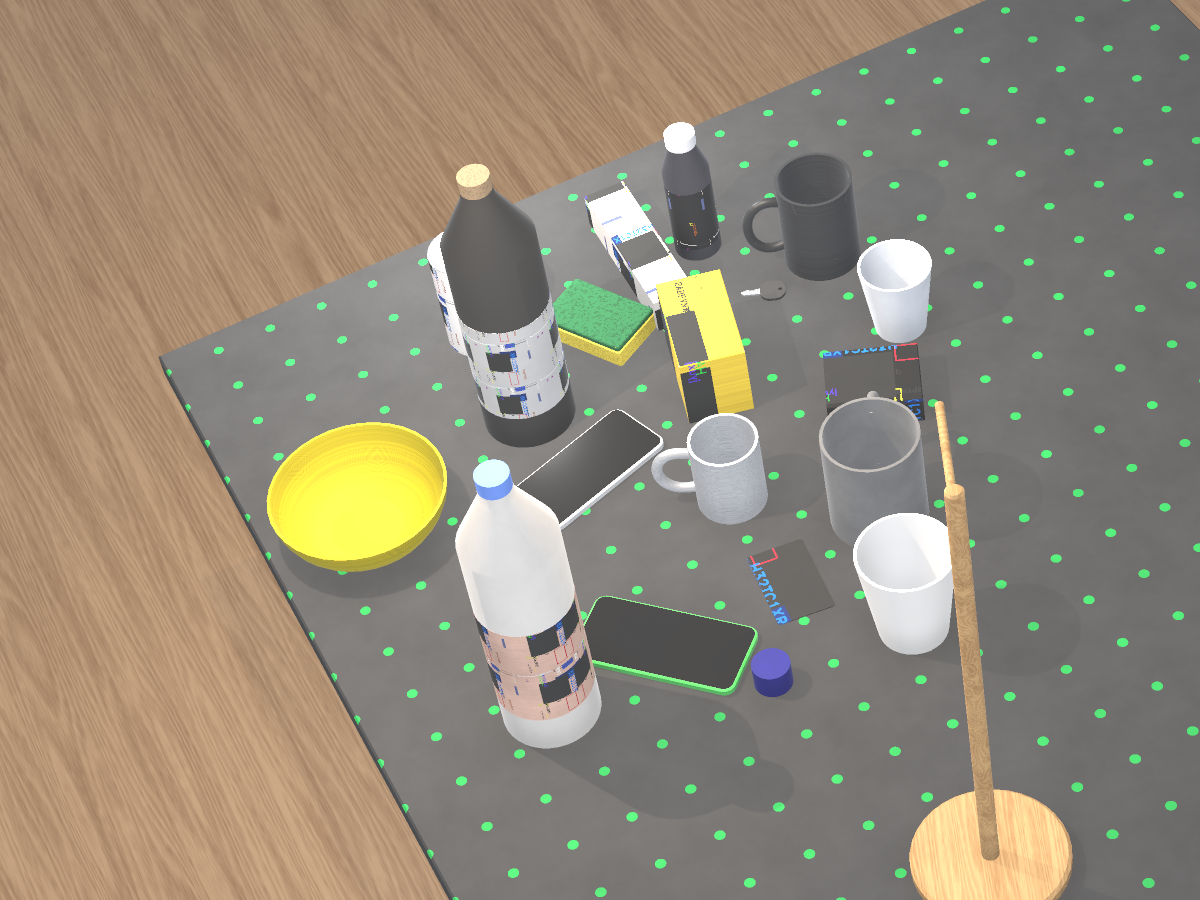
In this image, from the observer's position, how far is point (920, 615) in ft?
9.003

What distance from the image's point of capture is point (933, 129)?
3.243 meters

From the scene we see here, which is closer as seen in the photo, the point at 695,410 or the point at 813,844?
the point at 813,844

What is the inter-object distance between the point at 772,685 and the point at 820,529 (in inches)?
7.63

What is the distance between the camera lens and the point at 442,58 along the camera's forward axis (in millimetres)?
4665

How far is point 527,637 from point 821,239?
0.607 m

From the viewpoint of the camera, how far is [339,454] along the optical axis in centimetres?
301.5

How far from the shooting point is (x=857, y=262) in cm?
313.0

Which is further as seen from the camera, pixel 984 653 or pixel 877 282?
pixel 877 282

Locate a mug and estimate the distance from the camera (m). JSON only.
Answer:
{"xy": [871, 464], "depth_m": 2.922}

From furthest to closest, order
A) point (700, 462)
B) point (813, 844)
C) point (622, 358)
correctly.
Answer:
point (622, 358)
point (700, 462)
point (813, 844)

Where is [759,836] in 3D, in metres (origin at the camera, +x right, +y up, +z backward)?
(0.134, -0.324, -2.690)

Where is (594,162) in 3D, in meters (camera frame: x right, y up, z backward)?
(-0.008, 0.401, -4.466)

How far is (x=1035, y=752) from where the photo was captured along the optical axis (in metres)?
2.706

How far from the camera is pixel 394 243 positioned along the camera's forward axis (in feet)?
14.485

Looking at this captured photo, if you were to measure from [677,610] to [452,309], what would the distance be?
0.404 meters

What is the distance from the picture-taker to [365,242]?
4.425 meters

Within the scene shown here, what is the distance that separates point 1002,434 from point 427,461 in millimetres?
533

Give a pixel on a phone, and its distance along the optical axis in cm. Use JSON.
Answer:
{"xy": [592, 465], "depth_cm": 299.1}
